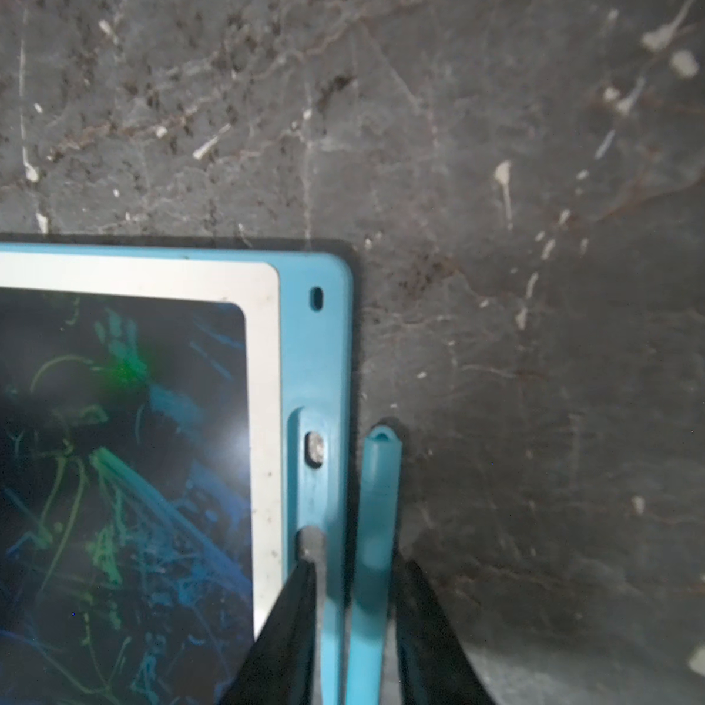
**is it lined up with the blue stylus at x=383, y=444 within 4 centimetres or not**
Yes.

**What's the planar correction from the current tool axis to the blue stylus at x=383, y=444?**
Right: 0.3 centimetres, up: 3.0 centimetres.

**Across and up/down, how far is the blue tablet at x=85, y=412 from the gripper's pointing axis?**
Left: 7.9 centimetres, up: 2.5 centimetres.

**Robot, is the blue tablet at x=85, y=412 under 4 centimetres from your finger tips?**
No.

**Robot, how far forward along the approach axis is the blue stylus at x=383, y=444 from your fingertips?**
1.0 centimetres.

